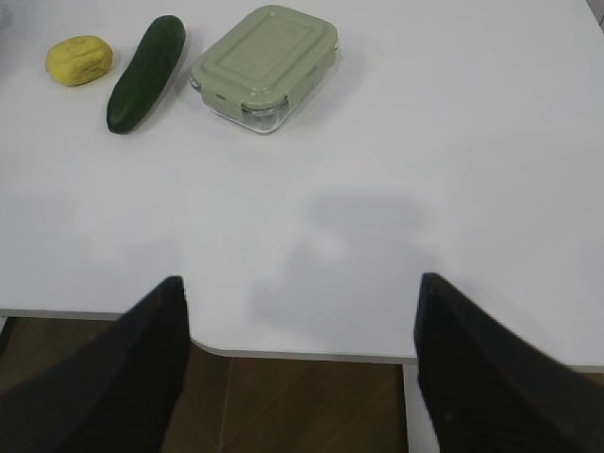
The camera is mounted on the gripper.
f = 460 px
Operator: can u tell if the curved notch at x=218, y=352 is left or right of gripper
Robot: left
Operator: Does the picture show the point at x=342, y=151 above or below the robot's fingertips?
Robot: above
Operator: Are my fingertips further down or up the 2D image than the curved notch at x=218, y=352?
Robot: up
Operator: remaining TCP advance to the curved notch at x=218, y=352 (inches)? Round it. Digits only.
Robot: 7
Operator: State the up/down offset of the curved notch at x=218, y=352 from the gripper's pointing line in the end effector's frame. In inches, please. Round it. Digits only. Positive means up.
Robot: -7
